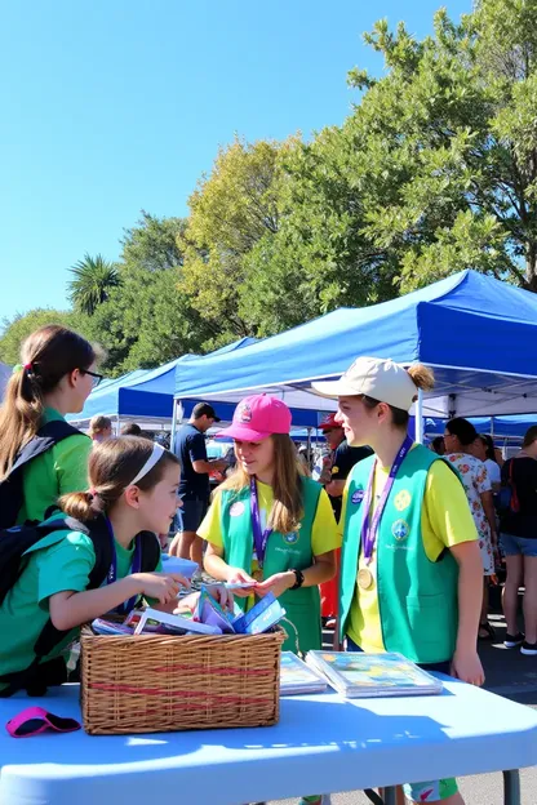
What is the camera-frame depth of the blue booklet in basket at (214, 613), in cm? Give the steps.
Edges: (201, 589), (234, 633)
True size across the line of sight ≈ 11.9 cm
Size in pixels = sqrt((234 - 201)^2 + (633 - 589)^2) = 55 px
Focal length ≈ 710 px
Depth = focal length * true size / size in pixels = 710 * 11.9 / 55 = 153.6 cm
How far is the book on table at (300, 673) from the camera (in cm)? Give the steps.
Edges: (279, 683), (328, 683)
True size across the line of sight ≈ 11.9 cm
Size in pixels = 328 - 279 = 49 px
Depth = focal length * true size / size in pixels = 710 * 11.9 / 49 = 172.4 cm
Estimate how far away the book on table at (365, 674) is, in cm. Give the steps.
Edges: (315, 672), (435, 676)
True size across the line of sight ≈ 30.1 cm
Size in pixels = sqrt((435 - 315)^2 + (676 - 672)^2) = 120 px
Depth = focal length * true size / size in pixels = 710 * 30.1 / 120 = 178.1 cm
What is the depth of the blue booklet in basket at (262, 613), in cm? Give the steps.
Edges: (235, 633), (279, 602)
True size across the line of sight ≈ 11.5 cm
Size in pixels = sqrt((279 - 235)^2 + (633 - 602)^2) = 54 px
Depth = focal length * true size / size in pixels = 710 * 11.5 / 54 = 151.2 cm
